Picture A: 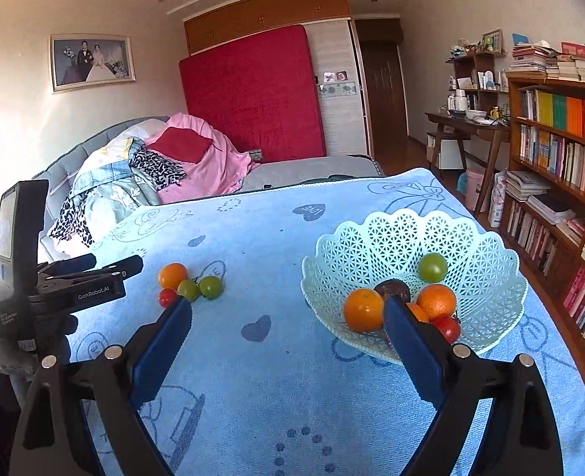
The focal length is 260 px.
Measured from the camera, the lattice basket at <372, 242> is 304 millimetres away.
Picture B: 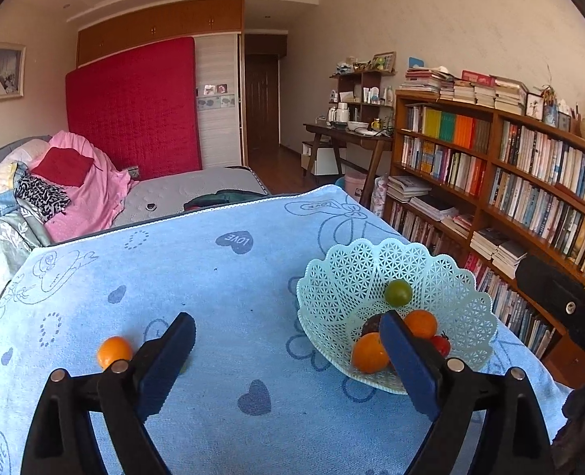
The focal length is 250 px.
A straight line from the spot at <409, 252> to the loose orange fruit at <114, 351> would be 373 millimetres long.
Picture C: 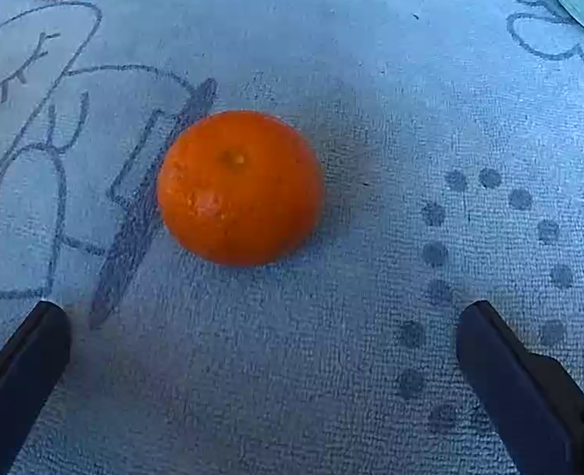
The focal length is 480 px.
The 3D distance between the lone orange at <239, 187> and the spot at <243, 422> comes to 53 millimetres.
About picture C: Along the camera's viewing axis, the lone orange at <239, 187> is 101 millimetres out.
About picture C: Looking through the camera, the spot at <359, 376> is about 110 millimetres away.
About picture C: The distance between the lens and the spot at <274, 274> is 122 millimetres.
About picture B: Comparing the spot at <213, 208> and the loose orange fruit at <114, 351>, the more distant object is the spot at <213, 208>.
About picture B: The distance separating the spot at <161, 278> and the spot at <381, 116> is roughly 2329 millimetres.
